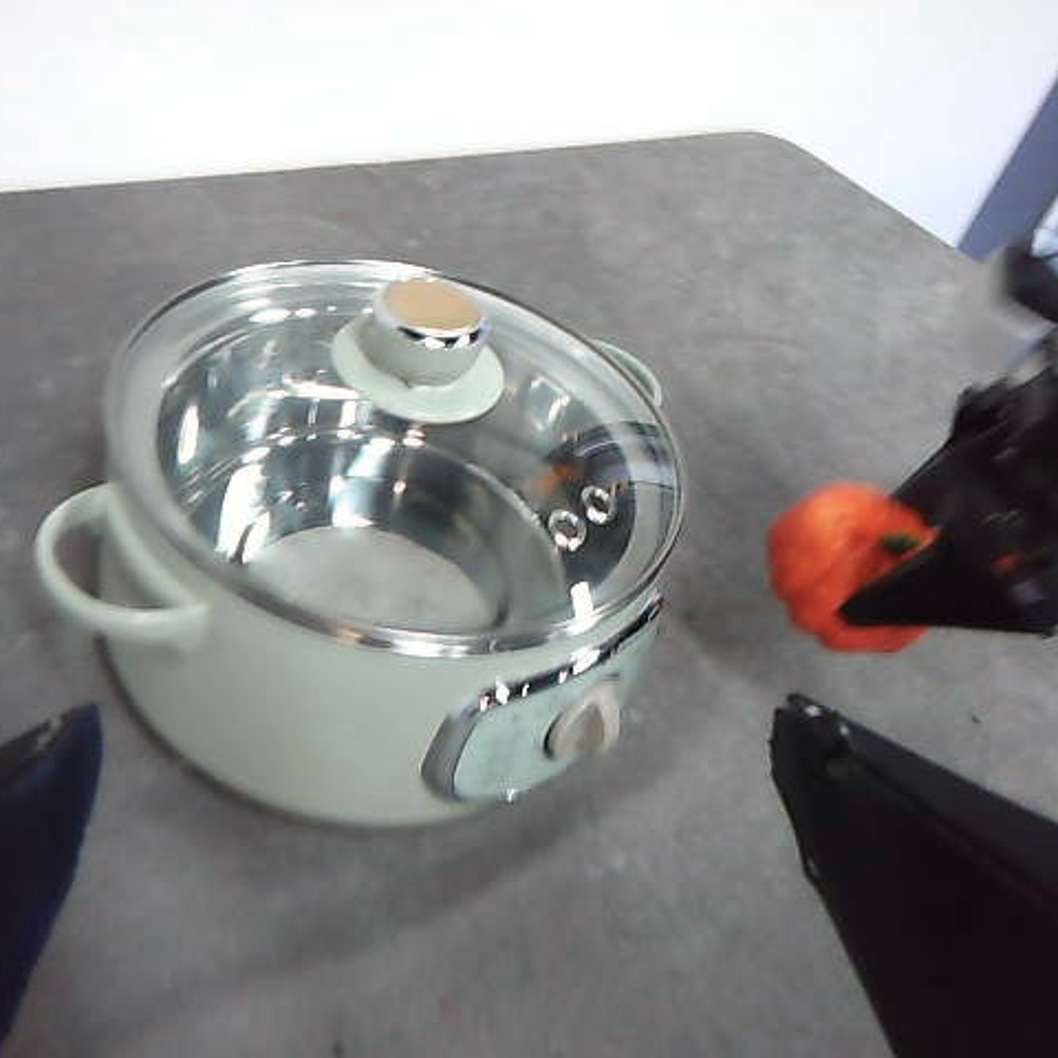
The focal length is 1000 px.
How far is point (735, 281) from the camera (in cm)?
86.9
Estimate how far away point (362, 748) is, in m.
0.37
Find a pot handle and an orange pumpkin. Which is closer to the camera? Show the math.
Pot handle: pixel (157, 627), depth ~ 34.5 cm
Orange pumpkin: pixel (845, 534), depth ~ 44.7 cm
Comparison: 34.5 < 44.7
Answer: pot handle
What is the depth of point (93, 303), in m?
0.66
